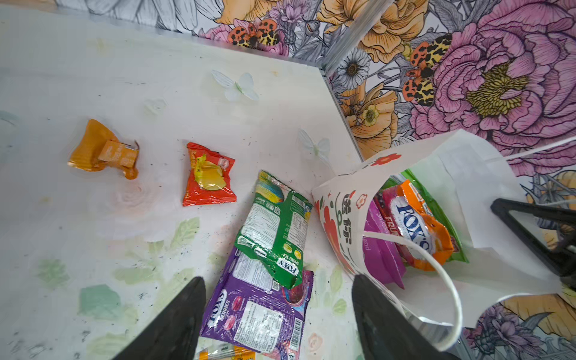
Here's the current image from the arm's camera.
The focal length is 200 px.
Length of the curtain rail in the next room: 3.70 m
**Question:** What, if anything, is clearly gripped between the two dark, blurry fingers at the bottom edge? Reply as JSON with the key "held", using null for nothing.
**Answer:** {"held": null}

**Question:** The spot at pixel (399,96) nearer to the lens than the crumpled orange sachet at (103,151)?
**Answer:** no

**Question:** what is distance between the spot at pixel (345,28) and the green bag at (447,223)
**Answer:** around 619 mm

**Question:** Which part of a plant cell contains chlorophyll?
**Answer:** The chloroplasts contain chlorophyll.

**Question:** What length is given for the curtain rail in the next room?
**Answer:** 3.70 m

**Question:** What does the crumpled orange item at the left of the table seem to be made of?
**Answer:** It seems to be made of shiny, thin plastic film.

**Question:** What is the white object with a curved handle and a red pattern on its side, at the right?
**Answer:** It is a basket-like container with brightly coloured packets inside.

